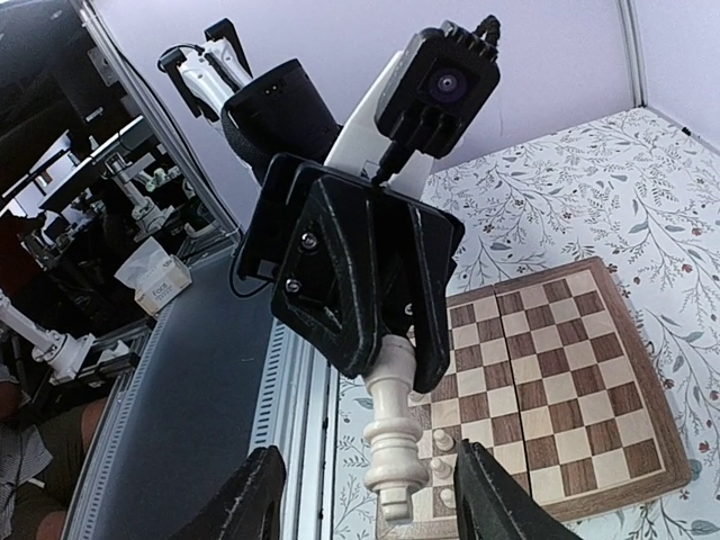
* **the board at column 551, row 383 lateral displacement from the gripper axis:** 7.3 inches right
* **fingertip plane to the board:** 7.4 inches
